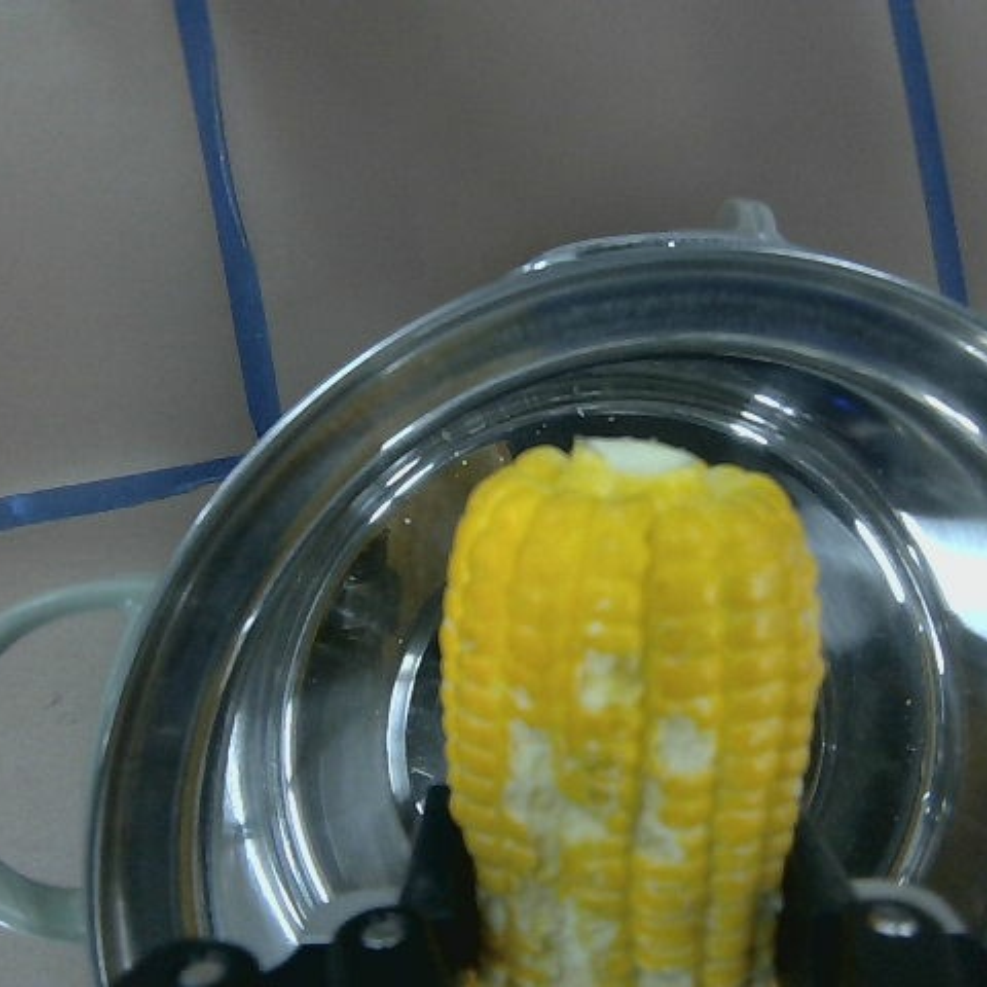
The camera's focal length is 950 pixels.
Q1. Robot, is the corn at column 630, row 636 under 4.5 inches from your finger tips? Format: JSON
A1. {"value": true}

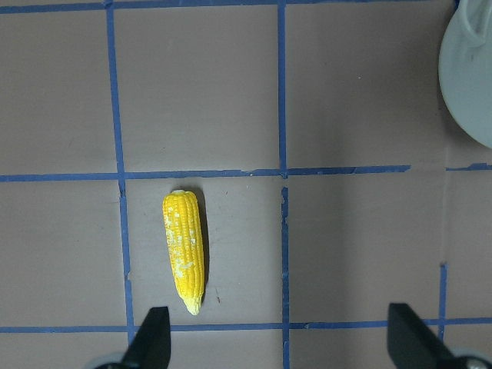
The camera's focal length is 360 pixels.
Q2. Robot, is the corn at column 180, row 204 under 20 inches from your finger tips? Format: JSON
A2. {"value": true}

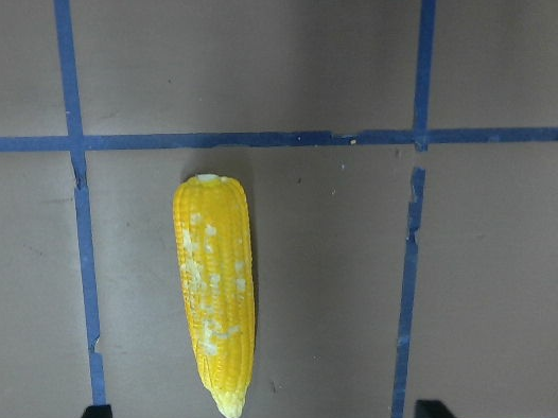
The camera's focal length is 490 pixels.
Q3. Robot, is the corn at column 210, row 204 under 2.9 inches from your finger tips? Format: JSON
A3. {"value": false}

